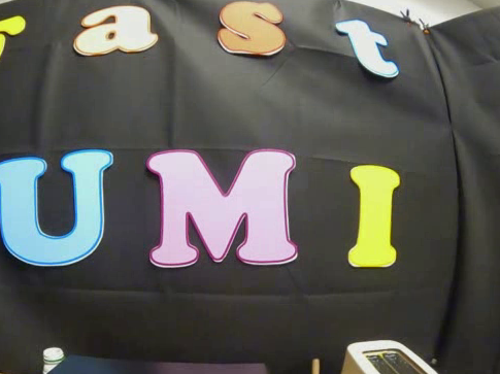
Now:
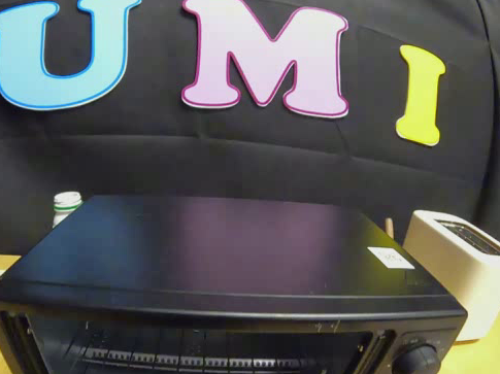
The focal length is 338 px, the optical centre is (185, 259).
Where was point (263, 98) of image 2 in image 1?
[218, 254]
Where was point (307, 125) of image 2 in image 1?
[260, 273]
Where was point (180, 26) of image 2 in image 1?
[146, 185]
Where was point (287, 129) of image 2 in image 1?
[242, 278]
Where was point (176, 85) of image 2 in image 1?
[145, 245]
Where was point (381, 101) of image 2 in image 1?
[332, 235]
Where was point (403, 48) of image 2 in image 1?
[354, 171]
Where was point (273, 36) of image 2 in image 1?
[225, 190]
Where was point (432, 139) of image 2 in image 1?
[388, 260]
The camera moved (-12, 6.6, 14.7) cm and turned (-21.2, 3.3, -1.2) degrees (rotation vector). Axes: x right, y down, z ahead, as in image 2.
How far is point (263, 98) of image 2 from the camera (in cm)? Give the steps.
In image 1: (218, 254)
Lens distortion: too large to triangulate
Estimated depth: about 59.9 cm
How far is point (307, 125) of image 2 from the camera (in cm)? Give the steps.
In image 1: (260, 273)
Lens distortion: too large to triangulate
Estimated depth: about 62.7 cm
